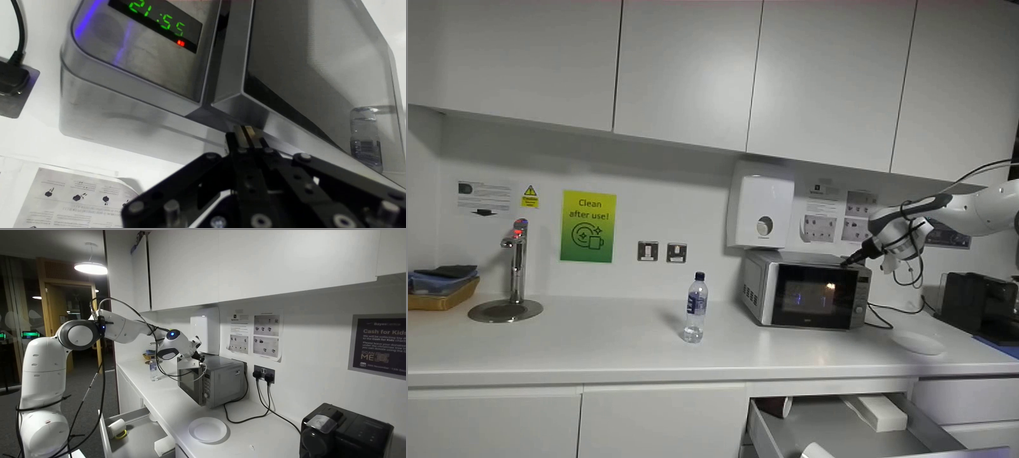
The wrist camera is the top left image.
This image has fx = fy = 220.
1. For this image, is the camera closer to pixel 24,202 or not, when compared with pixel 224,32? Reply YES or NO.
NO
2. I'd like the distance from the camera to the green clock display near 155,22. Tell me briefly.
The camera sees the green clock display near 155,22 at a depth of 13 centimeters.
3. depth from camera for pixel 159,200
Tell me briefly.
Looking through the camera, pixel 159,200 is about 9 centimeters away.
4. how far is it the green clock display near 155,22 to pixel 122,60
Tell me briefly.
The estimated distance from pixel 122,60 to the green clock display near 155,22 is 3 centimeters.
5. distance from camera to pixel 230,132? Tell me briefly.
Pixel 230,132 has a depth from the camera of 15 centimeters.
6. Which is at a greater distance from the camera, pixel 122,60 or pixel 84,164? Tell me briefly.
Of pixel 122,60 and pixel 84,164, the one sitting further away is pixel 84,164.
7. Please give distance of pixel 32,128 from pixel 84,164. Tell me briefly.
Taking depth into account, pixel 32,128 and pixel 84,164 are 9 centimeters apart.
